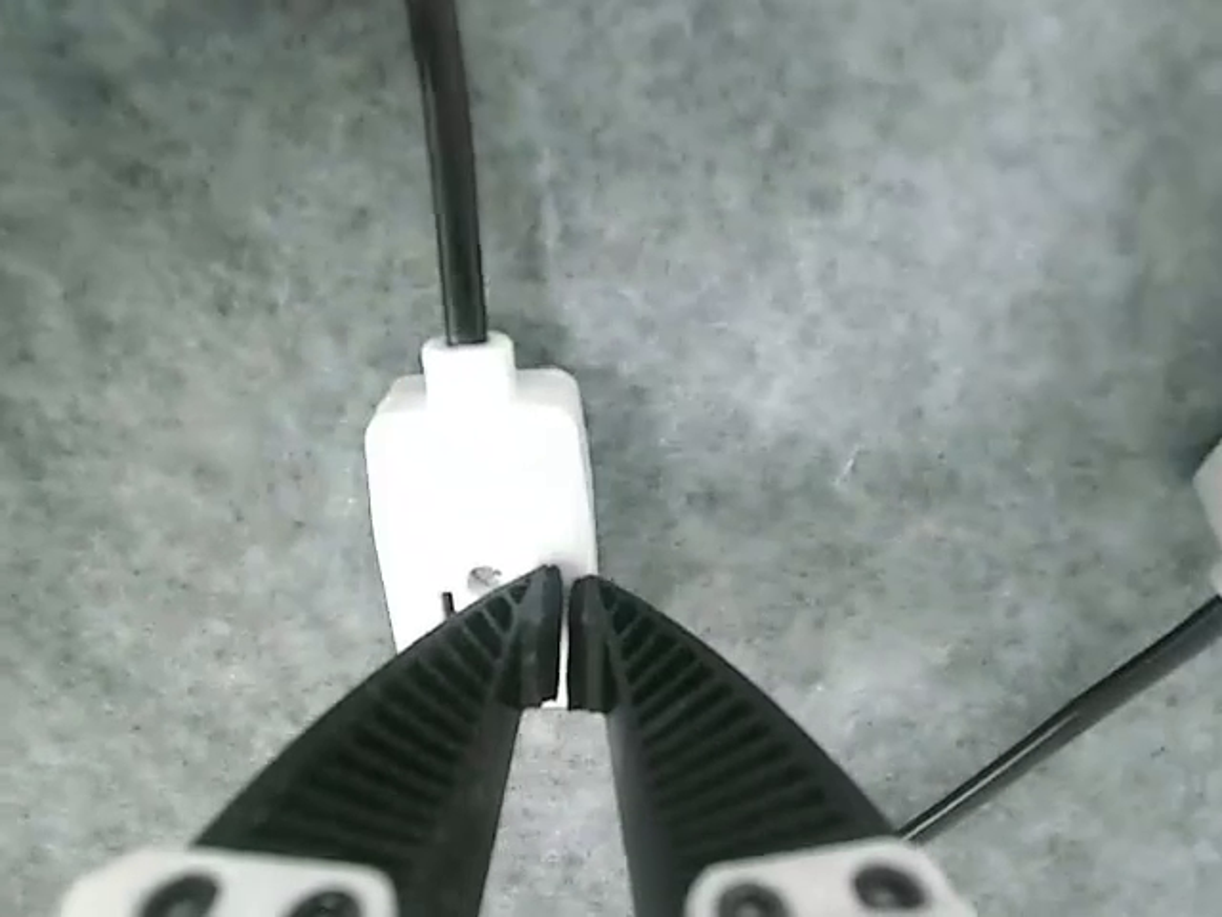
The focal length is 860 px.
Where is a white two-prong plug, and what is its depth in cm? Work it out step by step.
Location: (478, 449)
Opposite edges: (371, 500), (589, 471)
Apparent size = √((589 - 371)² + (500 - 471)²) = 220 px
True size ≈ 2.9 cm
Depth = focal length · true size / apparent size = 860 · 2.9 / 220 = 11.3 cm
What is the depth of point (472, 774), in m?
0.090
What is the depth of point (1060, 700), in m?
0.150
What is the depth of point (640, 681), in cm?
10.2
